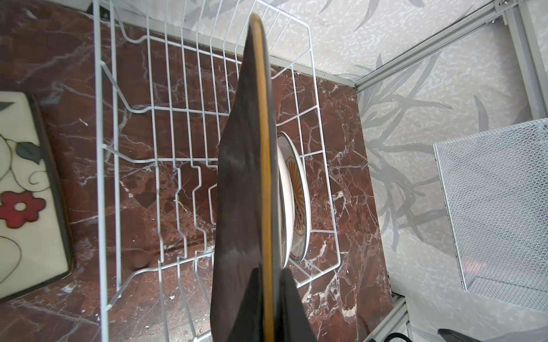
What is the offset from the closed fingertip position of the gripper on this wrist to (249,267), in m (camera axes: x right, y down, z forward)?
(-0.012, -0.001, 0.011)

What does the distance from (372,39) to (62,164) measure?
694 mm

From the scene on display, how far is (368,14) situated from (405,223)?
0.596m

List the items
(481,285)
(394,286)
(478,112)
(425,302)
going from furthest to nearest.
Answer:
(394,286)
(425,302)
(478,112)
(481,285)

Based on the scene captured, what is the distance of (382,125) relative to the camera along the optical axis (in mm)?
695

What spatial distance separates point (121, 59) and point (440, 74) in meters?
0.773

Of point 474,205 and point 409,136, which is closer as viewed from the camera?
point 474,205

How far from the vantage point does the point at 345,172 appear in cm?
58.7

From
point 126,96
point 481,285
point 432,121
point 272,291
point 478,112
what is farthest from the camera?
point 432,121

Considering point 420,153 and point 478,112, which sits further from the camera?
point 420,153

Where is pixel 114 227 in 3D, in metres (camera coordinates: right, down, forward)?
(-0.225, 0.076, 0.272)

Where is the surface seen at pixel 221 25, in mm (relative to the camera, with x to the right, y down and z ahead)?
(-106, -275, 390)

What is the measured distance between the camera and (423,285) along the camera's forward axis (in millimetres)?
627

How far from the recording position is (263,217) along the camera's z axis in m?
0.068

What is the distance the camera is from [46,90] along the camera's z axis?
9.95 inches

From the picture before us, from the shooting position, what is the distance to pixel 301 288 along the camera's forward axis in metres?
0.436

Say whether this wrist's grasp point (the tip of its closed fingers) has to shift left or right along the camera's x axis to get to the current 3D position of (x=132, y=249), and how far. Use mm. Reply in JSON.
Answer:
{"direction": "left", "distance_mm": 204}

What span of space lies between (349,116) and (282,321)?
66.4 cm

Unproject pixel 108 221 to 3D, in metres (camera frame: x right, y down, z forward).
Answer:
(-0.231, 0.067, 0.269)

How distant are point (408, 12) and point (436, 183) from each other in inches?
17.39

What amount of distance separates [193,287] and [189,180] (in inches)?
6.55

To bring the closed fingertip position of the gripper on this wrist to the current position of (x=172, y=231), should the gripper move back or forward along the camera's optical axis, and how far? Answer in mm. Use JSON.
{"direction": "forward", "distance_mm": 216}

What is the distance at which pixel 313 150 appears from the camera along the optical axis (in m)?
0.520

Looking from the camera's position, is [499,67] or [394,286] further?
[394,286]

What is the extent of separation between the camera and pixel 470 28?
48.5 centimetres

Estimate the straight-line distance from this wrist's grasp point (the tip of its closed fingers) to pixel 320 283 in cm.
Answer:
44.5

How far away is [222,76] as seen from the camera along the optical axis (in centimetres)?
39.9
